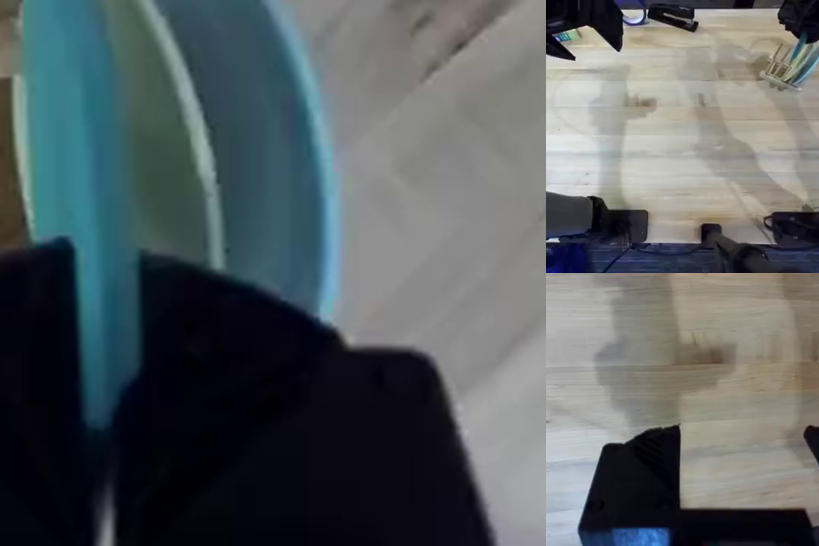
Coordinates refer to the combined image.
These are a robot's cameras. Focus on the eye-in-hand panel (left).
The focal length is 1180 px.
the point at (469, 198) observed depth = 388 millimeters.
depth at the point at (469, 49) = 379 millimeters.
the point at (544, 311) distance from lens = 406 millimeters.
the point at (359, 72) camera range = 366 millimeters.
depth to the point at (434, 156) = 381 millimeters.
